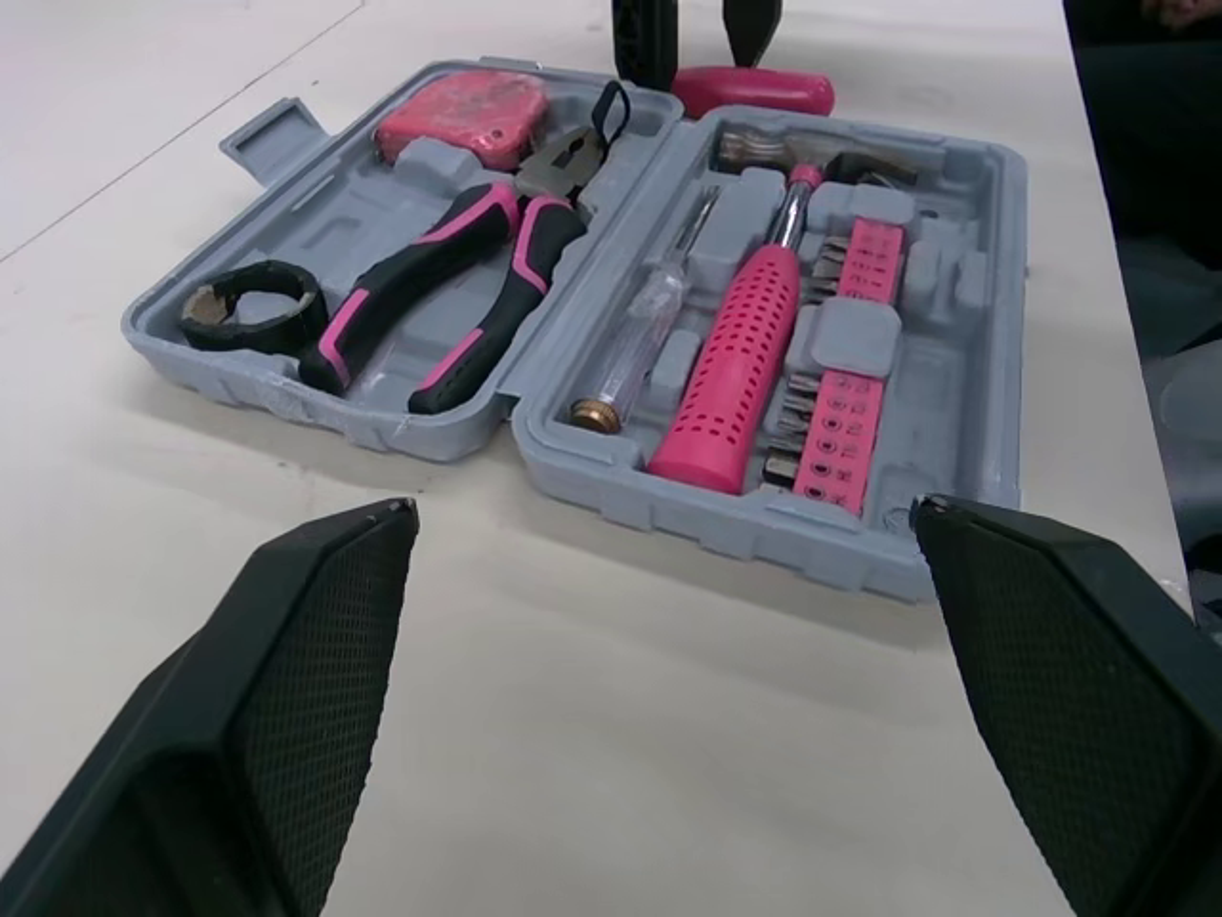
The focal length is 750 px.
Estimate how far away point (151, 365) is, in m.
0.22
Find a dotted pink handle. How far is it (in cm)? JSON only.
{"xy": [707, 447], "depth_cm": 18.3}
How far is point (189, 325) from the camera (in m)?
0.22
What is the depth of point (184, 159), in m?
0.33
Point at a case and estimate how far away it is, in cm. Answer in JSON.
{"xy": [337, 209], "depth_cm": 27.2}
